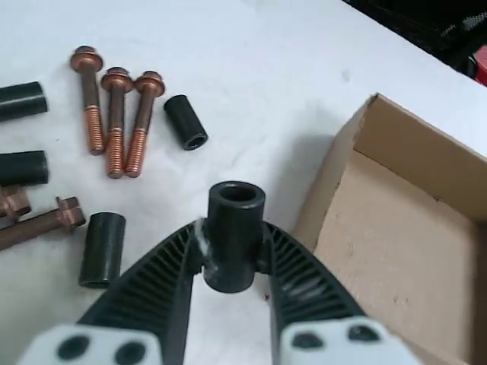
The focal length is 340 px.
(1) In this picture, how far from the camera is the black sleeve? (in inches)
Solution: 4.6
(2) Need to know how long the black sleeve is before moving on. (in inches)
Solution: 1.7
(3) Ignore everything else; how wide is the black sleeve? (in inches)
Solution: 1.0
